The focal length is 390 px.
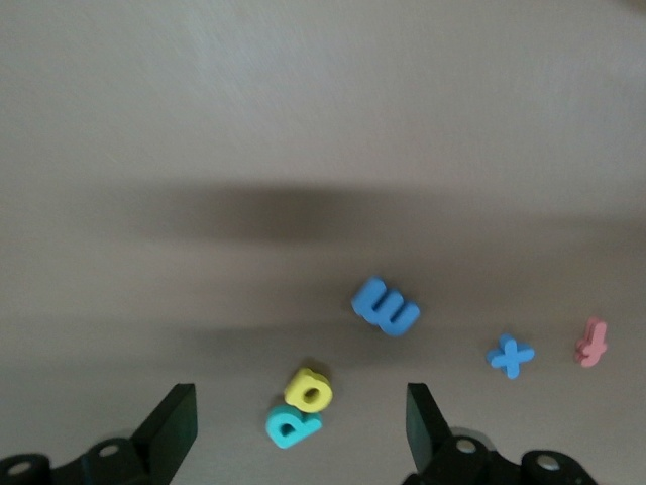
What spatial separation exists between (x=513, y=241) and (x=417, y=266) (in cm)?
6.2

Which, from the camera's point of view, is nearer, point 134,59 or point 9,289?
point 134,59

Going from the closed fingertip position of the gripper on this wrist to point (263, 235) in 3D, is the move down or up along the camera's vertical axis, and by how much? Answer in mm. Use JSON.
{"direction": "up", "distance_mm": 68}

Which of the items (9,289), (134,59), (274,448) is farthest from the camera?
(274,448)

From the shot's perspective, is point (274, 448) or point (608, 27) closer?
point (608, 27)

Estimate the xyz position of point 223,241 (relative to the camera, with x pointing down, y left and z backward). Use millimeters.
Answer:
(-3, 56, -213)

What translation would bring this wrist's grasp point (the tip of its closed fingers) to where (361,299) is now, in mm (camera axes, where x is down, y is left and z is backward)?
(-32, -31, -62)

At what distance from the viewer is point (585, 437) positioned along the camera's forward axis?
0.294 meters

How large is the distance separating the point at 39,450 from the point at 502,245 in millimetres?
305

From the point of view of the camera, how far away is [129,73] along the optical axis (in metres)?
0.185

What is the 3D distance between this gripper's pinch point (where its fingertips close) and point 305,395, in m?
0.088

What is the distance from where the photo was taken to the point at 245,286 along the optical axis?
0.222 meters

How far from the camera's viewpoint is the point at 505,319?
253mm

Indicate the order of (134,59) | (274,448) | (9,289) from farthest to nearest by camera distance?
1. (274,448)
2. (9,289)
3. (134,59)

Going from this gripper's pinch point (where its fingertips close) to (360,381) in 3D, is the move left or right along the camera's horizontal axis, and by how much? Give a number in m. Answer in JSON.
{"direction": "right", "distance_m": 0.033}

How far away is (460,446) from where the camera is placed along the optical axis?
0.107 m

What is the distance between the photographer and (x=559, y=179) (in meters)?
0.230

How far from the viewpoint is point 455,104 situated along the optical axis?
0.210 metres

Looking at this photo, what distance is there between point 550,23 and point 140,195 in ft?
0.765

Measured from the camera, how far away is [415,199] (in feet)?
0.727

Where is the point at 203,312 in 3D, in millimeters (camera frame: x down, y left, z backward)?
(38, 70, -223)

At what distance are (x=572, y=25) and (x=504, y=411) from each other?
9.63 inches

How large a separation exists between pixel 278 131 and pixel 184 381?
0.511 feet

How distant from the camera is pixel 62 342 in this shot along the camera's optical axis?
8.52 inches

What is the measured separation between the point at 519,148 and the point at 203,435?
25.9 cm

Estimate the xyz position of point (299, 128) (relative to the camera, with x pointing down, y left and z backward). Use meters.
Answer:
(-0.061, 0.014, -0.203)
